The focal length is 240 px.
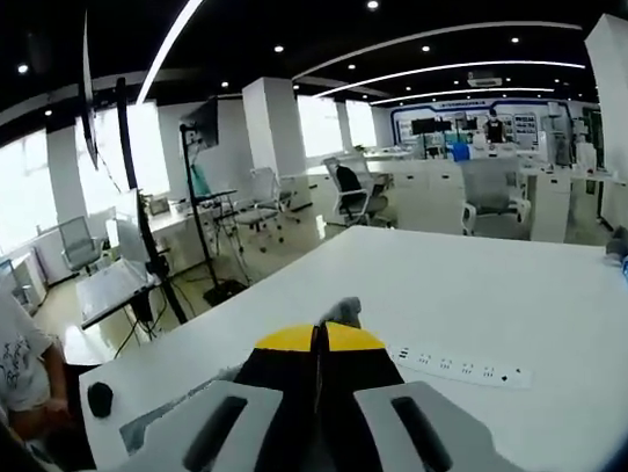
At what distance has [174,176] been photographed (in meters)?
4.02

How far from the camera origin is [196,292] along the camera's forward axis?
2235 millimetres

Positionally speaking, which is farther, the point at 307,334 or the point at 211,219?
the point at 211,219

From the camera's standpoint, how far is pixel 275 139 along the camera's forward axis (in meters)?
4.05

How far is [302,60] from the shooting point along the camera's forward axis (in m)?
3.58

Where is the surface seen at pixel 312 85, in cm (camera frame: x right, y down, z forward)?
(-3.8, -332.0, 468.3)

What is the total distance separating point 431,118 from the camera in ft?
15.06

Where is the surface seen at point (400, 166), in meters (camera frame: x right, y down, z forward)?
(1.106, -0.873, 2.898)

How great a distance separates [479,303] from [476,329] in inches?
3.69

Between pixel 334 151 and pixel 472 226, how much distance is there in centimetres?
414.9

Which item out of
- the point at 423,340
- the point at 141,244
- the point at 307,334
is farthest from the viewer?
the point at 141,244

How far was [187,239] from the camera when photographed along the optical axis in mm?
2762

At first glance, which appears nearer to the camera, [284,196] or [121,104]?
[121,104]

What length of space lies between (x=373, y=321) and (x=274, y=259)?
230.7 cm

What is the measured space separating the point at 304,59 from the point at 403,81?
2595 millimetres

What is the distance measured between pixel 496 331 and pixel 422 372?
7.32 inches

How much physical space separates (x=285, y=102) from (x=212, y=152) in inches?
67.65

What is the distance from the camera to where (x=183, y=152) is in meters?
1.54

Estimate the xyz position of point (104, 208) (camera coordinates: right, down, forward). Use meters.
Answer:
(-3.655, -0.383, 3.093)

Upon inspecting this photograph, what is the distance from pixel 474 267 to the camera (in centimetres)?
59.5

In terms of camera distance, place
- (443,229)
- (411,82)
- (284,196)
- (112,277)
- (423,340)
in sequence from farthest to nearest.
1. (411,82)
2. (284,196)
3. (443,229)
4. (112,277)
5. (423,340)

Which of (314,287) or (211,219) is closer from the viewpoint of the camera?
(314,287)

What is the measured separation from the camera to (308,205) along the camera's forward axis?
4673 millimetres
